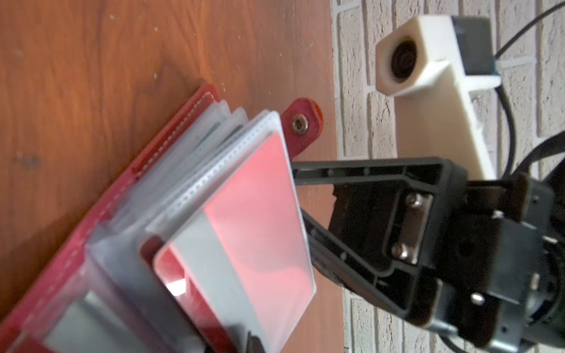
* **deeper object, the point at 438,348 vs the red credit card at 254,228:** the point at 438,348
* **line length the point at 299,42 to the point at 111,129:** 25.9 cm
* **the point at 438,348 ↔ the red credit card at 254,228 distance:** 62.9 cm
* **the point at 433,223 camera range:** 12.9 cm
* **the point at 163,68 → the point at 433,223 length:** 12.2 cm
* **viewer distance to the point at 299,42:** 29.6 cm
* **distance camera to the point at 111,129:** 7.1 cm
